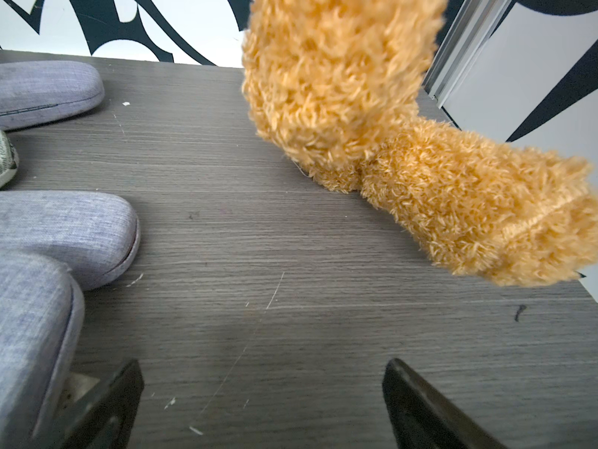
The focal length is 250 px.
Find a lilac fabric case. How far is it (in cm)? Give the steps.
Pixel: (16, 95)
Edges: (8, 63), (14, 128)
Apparent span = sqrt((14 - 8)^2 + (128 - 63)^2) = 65 px
True span ≈ 5.6 cm
Depth = focal length * true span / apparent span = 250 * 5.6 / 65 = 21.5 cm
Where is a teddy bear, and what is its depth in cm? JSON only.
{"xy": [502, 211], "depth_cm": 12.0}
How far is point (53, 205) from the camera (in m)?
0.150
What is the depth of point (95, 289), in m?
0.159
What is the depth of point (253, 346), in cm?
14.7
